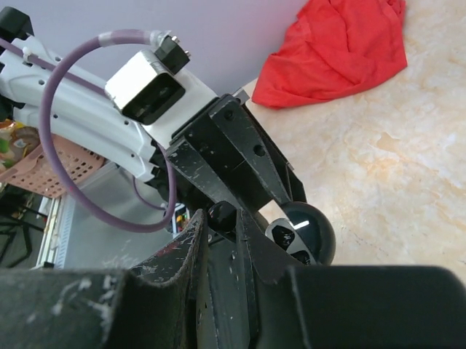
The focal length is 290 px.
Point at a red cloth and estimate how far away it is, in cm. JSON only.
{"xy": [342, 49], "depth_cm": 52.4}
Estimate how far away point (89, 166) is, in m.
0.821
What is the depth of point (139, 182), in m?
0.714
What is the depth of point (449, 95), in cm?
41.9
